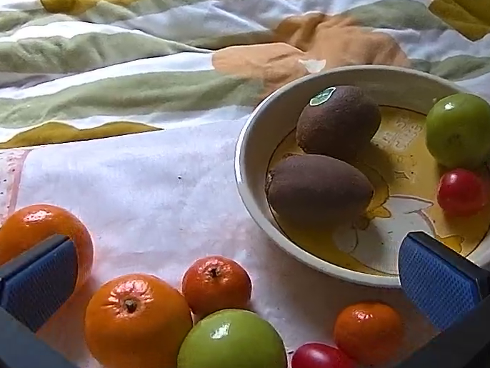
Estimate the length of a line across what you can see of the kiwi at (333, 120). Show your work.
Real size ≈ 5.0 cm
Edges: (309, 102), (366, 145)
Size in pixels = √((366 - 309)² + (145 - 102)²) = 71 px
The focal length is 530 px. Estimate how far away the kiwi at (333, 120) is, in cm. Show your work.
Depth = focal length · real size / size in pixels = 530 · 5.0 / 71 = 37.3 cm
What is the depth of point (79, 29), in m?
0.872
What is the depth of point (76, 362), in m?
0.276
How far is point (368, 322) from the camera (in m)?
0.258
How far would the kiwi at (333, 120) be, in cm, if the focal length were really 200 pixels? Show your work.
Depth = focal length · real size / size in pixels = 200 · 5.0 / 71 = 14.1 cm
